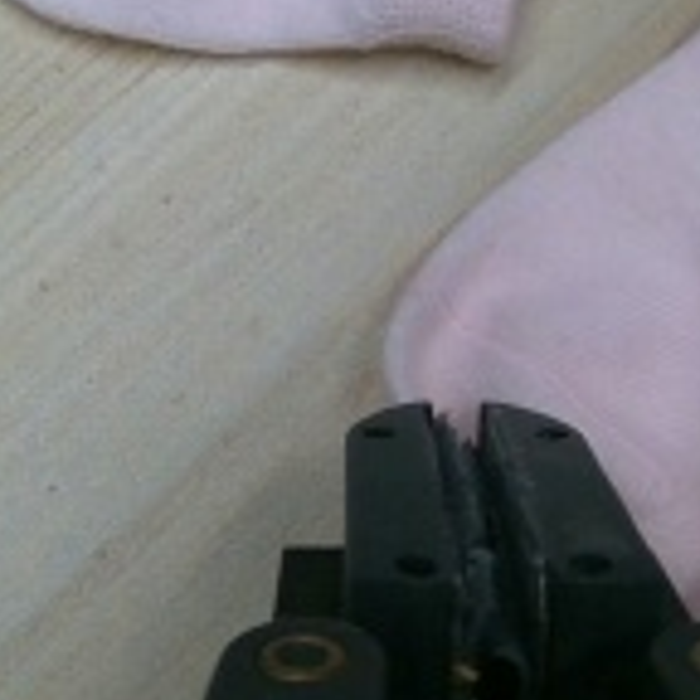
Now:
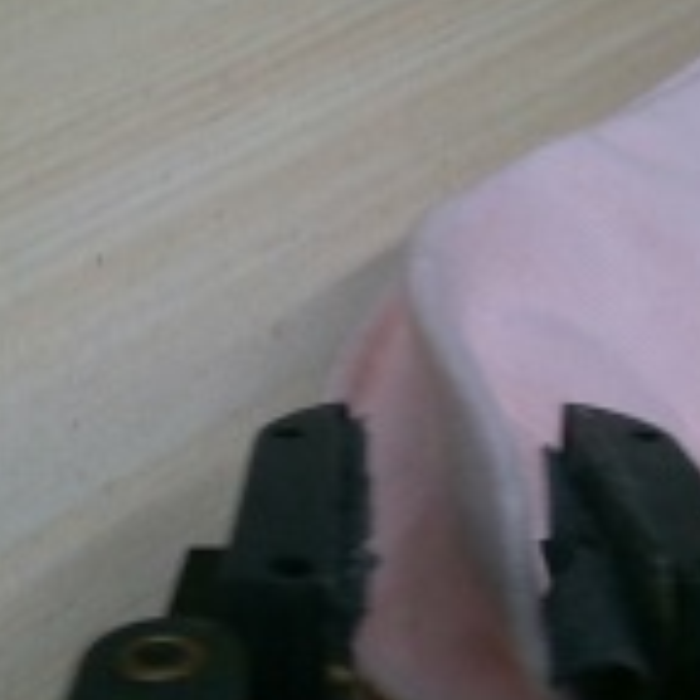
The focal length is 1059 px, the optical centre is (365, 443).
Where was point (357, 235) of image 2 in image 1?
[329, 186]
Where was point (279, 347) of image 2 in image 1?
[261, 346]
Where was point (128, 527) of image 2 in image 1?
[132, 593]
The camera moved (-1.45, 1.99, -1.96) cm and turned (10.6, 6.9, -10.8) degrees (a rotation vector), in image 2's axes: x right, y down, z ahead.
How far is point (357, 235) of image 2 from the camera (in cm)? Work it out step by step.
In image 1: (329, 186)
Lens distortion: small
With the camera's turn undone = (329, 186) rotated by (-10.6, -6.9, 10.8) degrees = (233, 370)
Shift in y = 370 - 235 = 135 px
Pixels from centre = 370 - 443 = -73 px
Depth = (focal length * move down - pixels from centre * move ahead) / shift = (1059 * 1.99 - (-73) * (-1.96)) / 135 = (2107.41 - 143.08) / 135 = 1964.33 / 135 = 14.6 cm
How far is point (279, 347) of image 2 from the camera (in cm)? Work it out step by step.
In image 1: (261, 346)
Lens distortion: small
With the camera's turn undone = (261, 346) rotated by (-10.6, -6.9, 10.8) degrees = (133, 511)
Shift in y = 511 - 347 = 164 px
Pixels from centre = 511 - 443 = 68 px
Depth = (focal length * move down - pixels from centre * move ahead) / shift = (1059 * 1.99 - 68 * (-1.96)) / 164 = (2107.41 - (-133.28)) / 164 = 2240.69 / 164 = 13.7 cm
